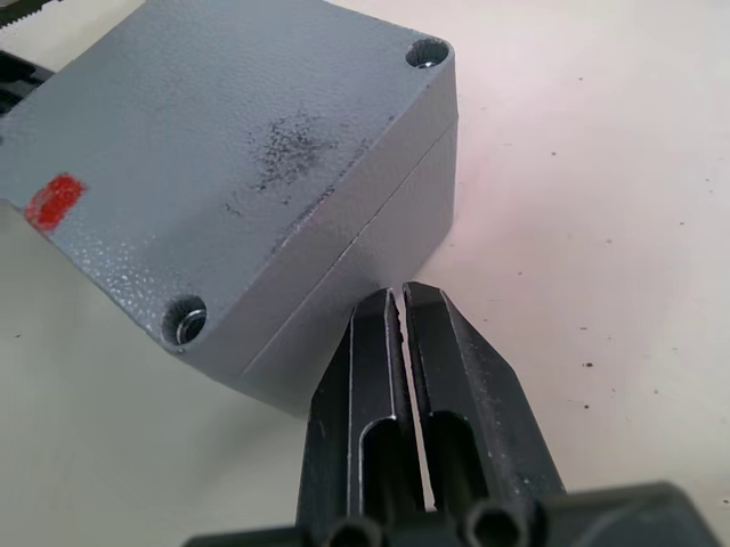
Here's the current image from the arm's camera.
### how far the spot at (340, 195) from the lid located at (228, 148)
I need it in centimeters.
~2.2 centimeters

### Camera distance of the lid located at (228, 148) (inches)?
That's 3.0 inches.

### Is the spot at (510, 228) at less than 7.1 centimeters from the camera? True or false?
False.

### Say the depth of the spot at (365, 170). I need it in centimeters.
Its depth is about 7.4 centimeters.

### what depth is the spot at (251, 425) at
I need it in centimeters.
Maybe 10.3 centimeters.

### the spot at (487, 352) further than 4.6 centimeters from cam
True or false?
True.

